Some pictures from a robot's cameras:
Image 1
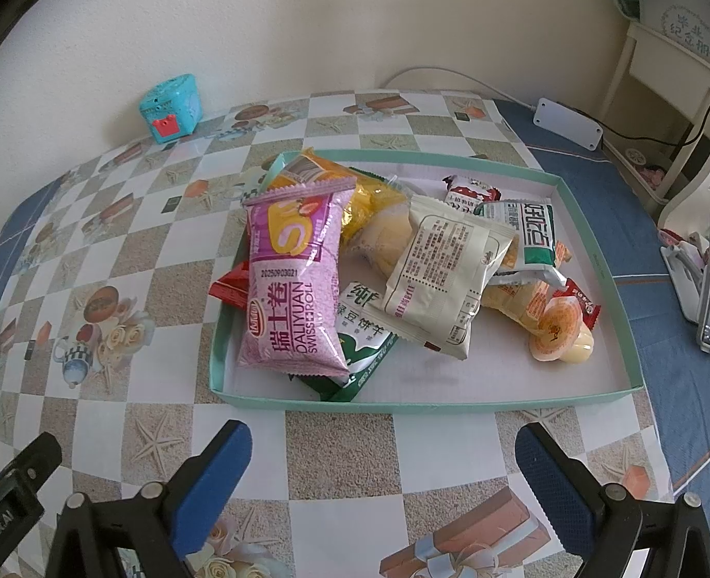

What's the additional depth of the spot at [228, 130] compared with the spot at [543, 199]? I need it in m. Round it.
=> Roughly 0.10 meters.
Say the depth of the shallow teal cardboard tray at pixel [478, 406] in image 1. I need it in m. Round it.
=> Roughly 0.16 meters.
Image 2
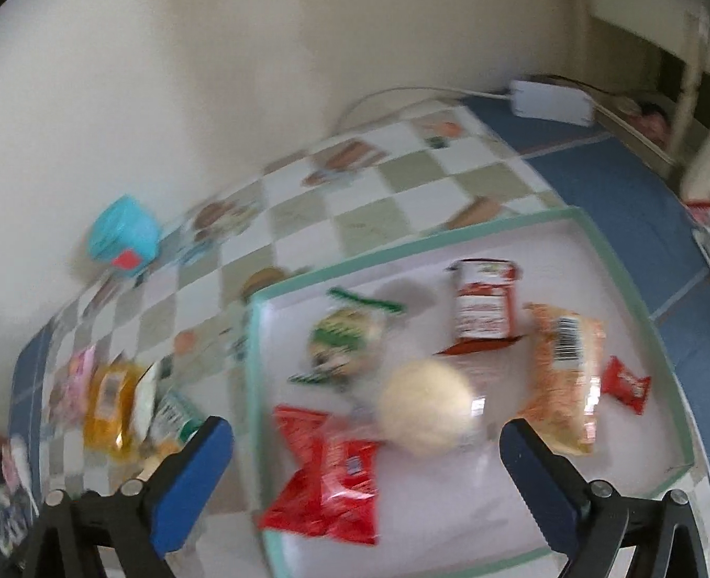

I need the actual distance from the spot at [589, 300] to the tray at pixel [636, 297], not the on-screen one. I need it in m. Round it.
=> Roughly 0.04 meters.
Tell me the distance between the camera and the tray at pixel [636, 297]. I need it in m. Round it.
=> Roughly 0.17 meters.
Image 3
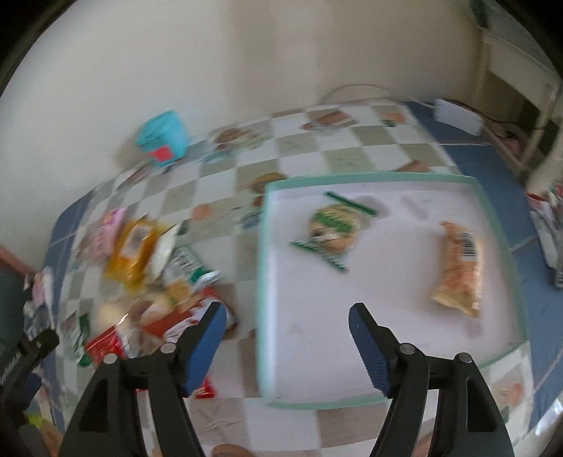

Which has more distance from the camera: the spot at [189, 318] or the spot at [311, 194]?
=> The spot at [311, 194].
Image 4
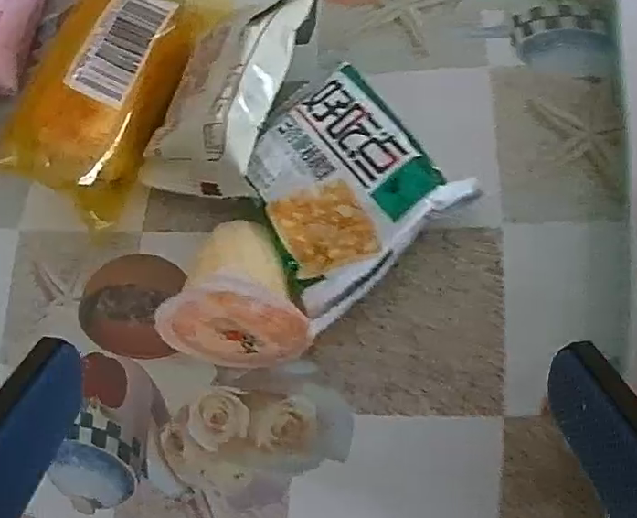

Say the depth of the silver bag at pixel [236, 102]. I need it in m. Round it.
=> Roughly 0.17 meters.
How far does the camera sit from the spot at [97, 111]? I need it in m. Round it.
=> Roughly 0.19 meters.
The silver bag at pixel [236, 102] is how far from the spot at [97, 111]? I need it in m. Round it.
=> Roughly 0.06 meters.
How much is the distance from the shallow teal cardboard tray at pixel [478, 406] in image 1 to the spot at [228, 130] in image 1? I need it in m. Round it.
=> Roughly 0.46 meters.
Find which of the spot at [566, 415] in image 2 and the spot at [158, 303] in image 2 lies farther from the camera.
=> The spot at [158, 303] in image 2.
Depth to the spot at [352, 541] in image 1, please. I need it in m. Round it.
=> Roughly 0.14 meters.
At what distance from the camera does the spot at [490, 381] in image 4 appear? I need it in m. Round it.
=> Roughly 0.17 meters.
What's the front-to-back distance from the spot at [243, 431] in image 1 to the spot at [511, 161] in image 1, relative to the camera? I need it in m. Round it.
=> Roughly 0.24 meters.
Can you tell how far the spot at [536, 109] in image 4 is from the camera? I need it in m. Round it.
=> Roughly 0.19 meters.
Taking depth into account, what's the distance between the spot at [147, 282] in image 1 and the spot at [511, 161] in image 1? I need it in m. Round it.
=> Roughly 0.41 meters.
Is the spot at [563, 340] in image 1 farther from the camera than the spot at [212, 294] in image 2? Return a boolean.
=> False
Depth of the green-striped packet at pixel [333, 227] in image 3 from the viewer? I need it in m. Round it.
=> Roughly 0.21 meters.
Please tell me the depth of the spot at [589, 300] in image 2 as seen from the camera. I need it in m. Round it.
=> Roughly 0.21 meters.
